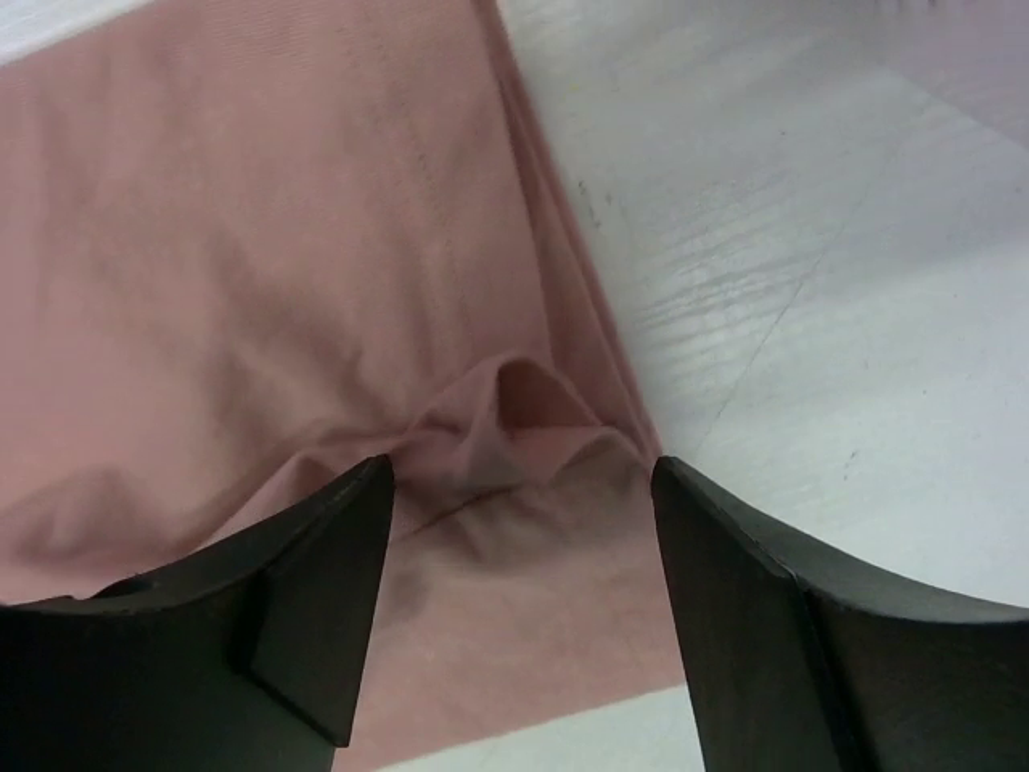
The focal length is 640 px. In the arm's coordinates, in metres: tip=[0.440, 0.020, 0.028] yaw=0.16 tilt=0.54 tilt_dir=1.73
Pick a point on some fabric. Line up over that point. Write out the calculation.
Fabric: at (291, 248)
Spot straight below the gripper: (521, 462)
Gap right in the picture: about -0.052 m
Gap up in the picture: about 0.051 m
Picture right, in the arm's axes = (cos(yaw), sin(yaw)) = (cos(0.16), sin(0.16)) = (0.987, 0.159)
Picture up, in the arm's axes = (-sin(yaw), cos(yaw)) = (-0.159, 0.987)
Move = gap right * picture right + gap up * picture up = -0.052 * (0.987, 0.159) + 0.051 * (-0.159, 0.987) = (-0.059, 0.042) m
Target = tip + move = (0.440, 0.020) + (-0.059, 0.042) = (0.381, 0.062) m
Length of the move = sqrt((-0.059)^2 + 0.042^2) = 0.072 m
Lined up before moving (within 0.02 m)? 0.072 >= 0.02, so no
